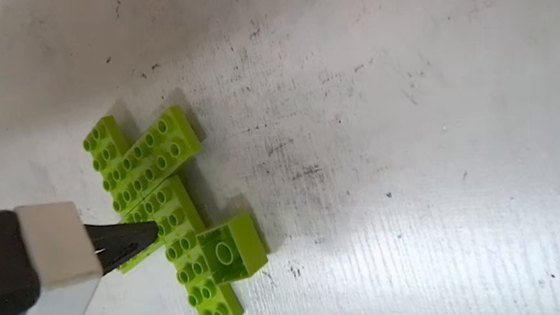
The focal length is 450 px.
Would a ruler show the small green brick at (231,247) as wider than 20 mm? Yep
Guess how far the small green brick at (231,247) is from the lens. 26.9 cm.
